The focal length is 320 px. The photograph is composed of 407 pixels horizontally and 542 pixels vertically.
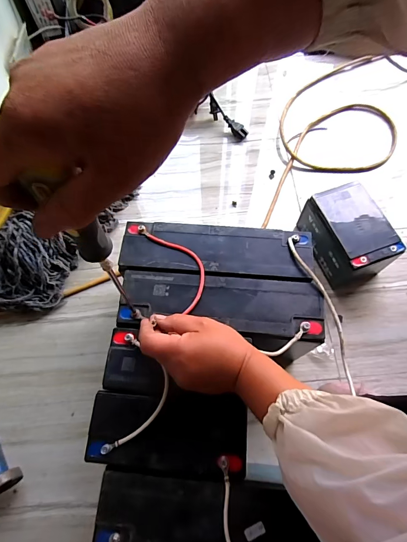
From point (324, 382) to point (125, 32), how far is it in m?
0.526

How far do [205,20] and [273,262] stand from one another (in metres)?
0.321

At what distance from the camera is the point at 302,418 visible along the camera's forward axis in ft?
0.856

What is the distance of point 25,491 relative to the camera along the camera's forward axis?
473mm

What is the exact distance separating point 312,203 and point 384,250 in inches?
5.41

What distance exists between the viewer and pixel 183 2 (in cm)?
14.4

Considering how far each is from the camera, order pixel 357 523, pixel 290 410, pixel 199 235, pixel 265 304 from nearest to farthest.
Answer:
1. pixel 357 523
2. pixel 290 410
3. pixel 265 304
4. pixel 199 235

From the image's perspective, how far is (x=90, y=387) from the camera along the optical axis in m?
0.533

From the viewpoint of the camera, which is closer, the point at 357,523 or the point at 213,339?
the point at 357,523

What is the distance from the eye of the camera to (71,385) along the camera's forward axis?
534 mm

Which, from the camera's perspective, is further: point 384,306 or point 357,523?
point 384,306

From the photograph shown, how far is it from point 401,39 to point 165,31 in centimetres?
12.5

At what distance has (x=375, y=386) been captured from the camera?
520mm

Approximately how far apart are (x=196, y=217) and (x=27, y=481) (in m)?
0.527

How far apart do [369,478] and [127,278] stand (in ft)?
1.071

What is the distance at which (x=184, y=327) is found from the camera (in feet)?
1.159

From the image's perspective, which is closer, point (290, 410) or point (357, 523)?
point (357, 523)

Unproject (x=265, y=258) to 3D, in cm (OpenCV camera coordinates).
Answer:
(8.3, -1.7, 43.8)

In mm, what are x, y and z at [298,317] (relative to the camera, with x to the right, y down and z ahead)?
(120, 59, 405)

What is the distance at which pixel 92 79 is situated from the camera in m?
0.149

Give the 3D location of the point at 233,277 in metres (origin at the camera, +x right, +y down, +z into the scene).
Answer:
(0.040, 0.009, 0.426)

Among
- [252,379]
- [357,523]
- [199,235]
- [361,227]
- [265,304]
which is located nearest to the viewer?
[357,523]

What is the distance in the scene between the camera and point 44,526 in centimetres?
45.4
